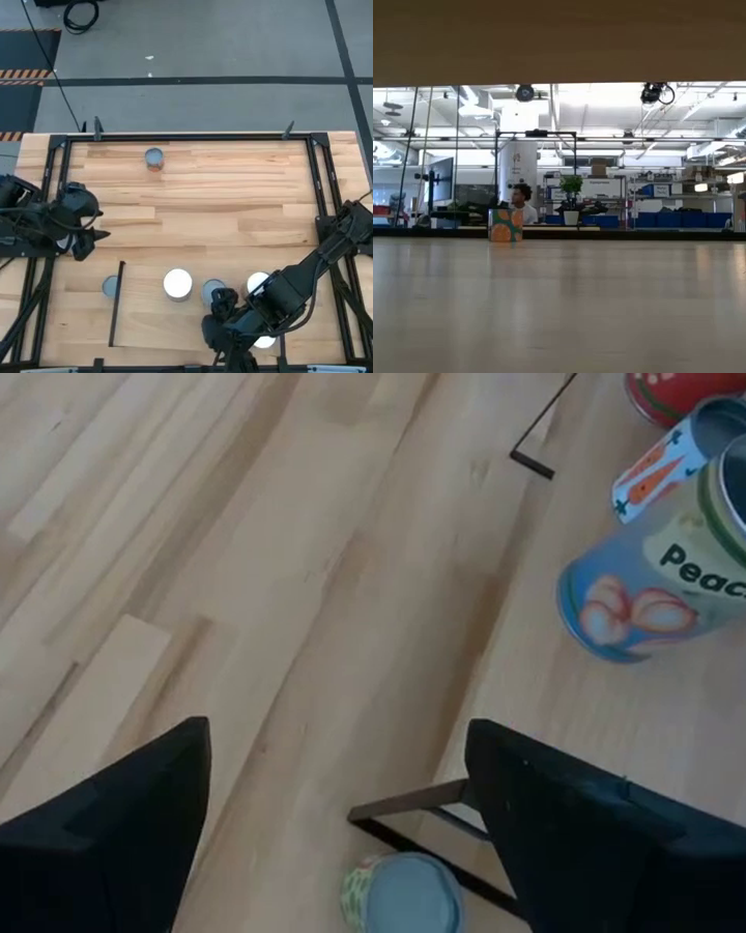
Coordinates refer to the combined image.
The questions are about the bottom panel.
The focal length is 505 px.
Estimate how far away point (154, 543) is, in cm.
42.1
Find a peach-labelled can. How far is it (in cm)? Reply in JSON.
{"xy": [663, 583], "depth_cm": 22.0}
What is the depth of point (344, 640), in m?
0.420
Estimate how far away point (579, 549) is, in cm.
30.0
